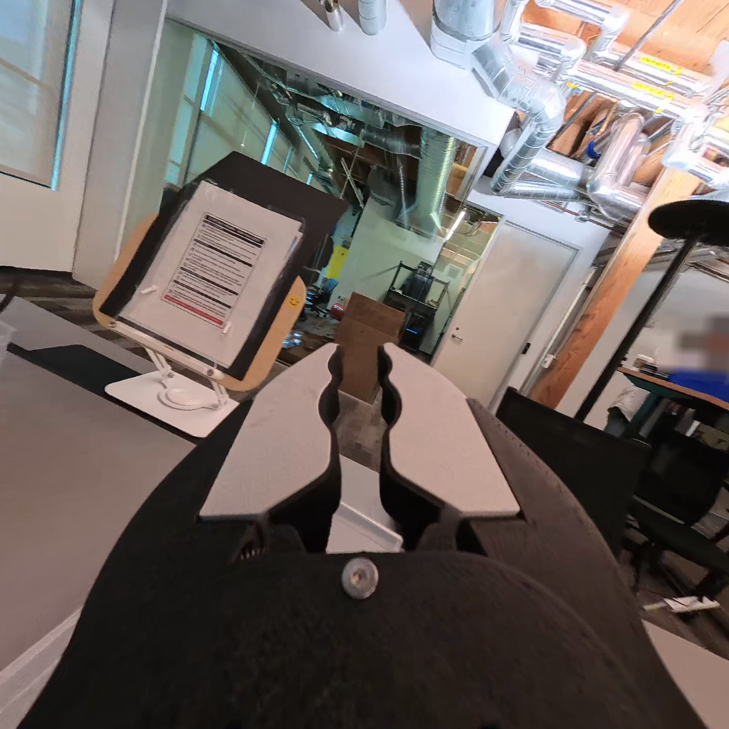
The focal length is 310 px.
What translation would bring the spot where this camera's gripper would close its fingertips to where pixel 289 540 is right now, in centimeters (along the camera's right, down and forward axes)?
(-1.3, 4.1, -8.6)

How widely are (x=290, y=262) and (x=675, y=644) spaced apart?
106.1cm

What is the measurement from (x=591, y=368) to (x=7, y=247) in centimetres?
625.1

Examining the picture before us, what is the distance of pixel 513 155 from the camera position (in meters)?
2.625

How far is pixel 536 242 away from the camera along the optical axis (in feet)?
12.055

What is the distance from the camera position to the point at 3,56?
208.3 centimetres

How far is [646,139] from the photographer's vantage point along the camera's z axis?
2.512 meters

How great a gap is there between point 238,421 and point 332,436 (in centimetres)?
2.8

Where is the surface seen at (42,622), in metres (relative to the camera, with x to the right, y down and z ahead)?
(-0.283, 0.227, 0.269)

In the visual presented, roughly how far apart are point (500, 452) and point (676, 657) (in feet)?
3.020

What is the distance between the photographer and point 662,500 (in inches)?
84.58

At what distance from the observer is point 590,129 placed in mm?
2917

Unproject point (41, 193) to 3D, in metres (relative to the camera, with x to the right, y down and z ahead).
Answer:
(-2.659, -1.405, 2.519)

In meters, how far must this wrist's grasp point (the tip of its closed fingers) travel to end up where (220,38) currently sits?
3.792

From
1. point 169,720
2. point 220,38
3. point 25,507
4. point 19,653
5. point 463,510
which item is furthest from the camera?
point 220,38

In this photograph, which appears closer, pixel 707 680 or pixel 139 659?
pixel 139 659

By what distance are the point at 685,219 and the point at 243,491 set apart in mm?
2075

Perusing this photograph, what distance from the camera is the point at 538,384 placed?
2.774m

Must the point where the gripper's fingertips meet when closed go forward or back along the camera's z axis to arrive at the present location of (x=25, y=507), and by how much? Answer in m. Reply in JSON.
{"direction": "forward", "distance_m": 0.199}

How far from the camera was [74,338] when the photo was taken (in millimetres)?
693

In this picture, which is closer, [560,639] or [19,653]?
[560,639]

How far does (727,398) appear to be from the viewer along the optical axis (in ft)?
4.972

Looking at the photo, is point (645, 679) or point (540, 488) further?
point (540, 488)

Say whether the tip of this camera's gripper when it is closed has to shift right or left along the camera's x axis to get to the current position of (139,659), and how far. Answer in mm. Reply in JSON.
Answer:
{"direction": "left", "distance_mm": 30}

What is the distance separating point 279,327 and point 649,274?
5.204 metres

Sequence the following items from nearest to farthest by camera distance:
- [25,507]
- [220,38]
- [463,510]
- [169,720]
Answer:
[169,720]
[463,510]
[25,507]
[220,38]

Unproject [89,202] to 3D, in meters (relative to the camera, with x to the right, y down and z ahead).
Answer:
(-2.533, -1.486, 2.812)
